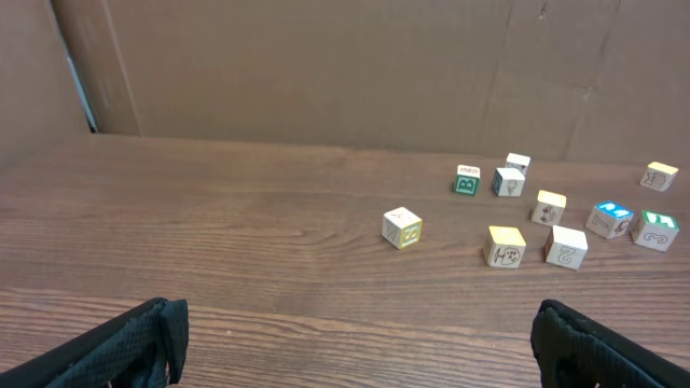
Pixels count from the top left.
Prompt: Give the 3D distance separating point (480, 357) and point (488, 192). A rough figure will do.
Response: Around 0.28 metres, point to point.

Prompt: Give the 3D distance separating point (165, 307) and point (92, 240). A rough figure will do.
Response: Around 0.38 metres, point to point.

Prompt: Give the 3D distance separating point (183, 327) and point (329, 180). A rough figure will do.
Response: Around 0.42 metres, point to point.

